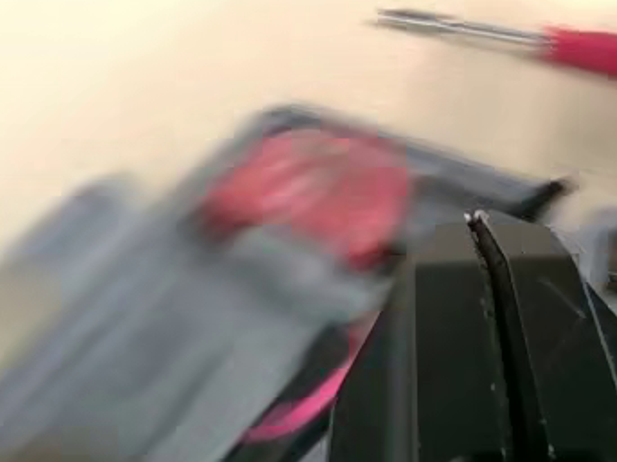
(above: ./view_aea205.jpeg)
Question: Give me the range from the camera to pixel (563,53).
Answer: Looking through the camera, pixel (563,53) is about 349 millimetres away.

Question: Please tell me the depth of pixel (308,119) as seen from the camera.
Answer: Pixel (308,119) lies at roughly 268 millimetres from the camera.

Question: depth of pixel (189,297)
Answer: The camera is separated from pixel (189,297) by 205 millimetres.

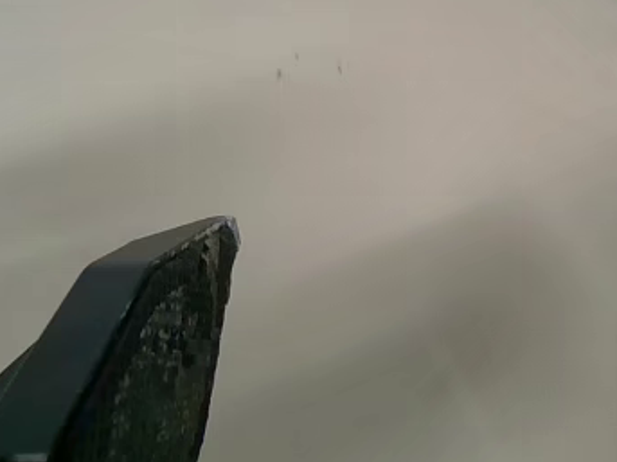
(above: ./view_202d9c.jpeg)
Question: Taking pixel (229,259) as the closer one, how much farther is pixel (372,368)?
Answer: From the viewpoint, pixel (372,368) is farther than pixel (229,259) by approximately 36 millimetres.

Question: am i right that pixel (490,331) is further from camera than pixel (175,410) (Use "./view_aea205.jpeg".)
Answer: no

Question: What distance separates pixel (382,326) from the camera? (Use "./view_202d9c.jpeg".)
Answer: From the lens, pixel (382,326) is about 145 millimetres away.

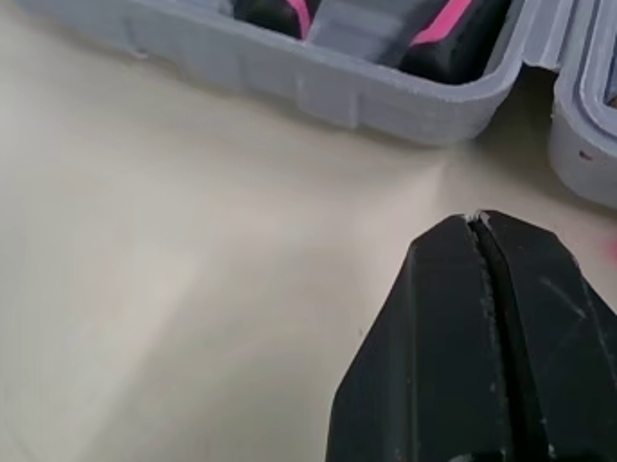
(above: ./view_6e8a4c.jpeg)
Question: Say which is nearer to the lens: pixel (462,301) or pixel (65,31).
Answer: Measured from the camera, the closer of pixel (462,301) and pixel (65,31) is pixel (462,301).

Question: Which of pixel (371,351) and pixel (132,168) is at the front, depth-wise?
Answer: Looking at pixel (371,351) and pixel (132,168), what sits nearer the lens is pixel (371,351).

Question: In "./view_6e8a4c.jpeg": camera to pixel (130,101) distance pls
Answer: Pixel (130,101) is at a depth of 150 millimetres.

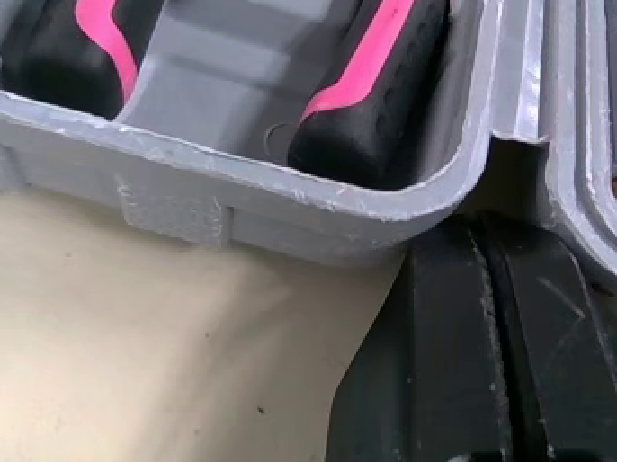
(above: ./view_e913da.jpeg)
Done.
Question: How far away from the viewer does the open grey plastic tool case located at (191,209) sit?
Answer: From the lens, the open grey plastic tool case located at (191,209) is about 82 millimetres away.

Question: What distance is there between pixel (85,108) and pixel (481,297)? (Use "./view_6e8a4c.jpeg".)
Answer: A string stretched from pixel (85,108) to pixel (481,297) would measure 104 millimetres.

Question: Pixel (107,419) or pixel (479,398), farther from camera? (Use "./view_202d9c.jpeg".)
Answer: Between pixel (107,419) and pixel (479,398), the one lying at greater depth is pixel (479,398).

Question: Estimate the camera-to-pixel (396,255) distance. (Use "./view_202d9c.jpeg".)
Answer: Relative to the camera, pixel (396,255) sits at a depth of 154 millimetres.

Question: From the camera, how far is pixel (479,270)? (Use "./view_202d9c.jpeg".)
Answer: The estimated depth of pixel (479,270) from the camera is 154 millimetres.

